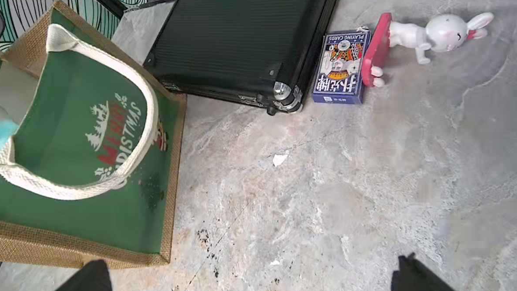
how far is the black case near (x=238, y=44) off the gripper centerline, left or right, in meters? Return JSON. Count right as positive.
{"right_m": -0.011}
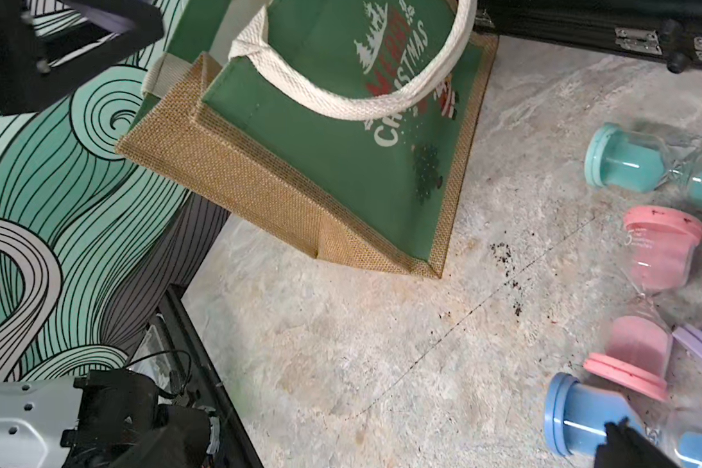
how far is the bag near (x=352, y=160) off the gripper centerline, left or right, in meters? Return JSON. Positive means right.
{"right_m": -0.022}
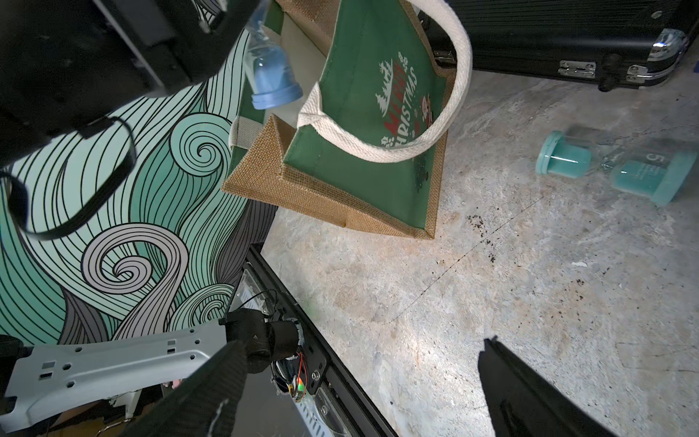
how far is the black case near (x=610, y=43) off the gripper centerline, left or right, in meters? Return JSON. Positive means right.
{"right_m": 0.228}
